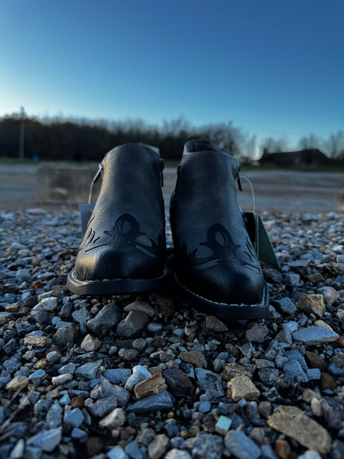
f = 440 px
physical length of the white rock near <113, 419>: 1.6 cm
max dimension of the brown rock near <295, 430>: 3.6 cm
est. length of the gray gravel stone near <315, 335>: 3.3 cm
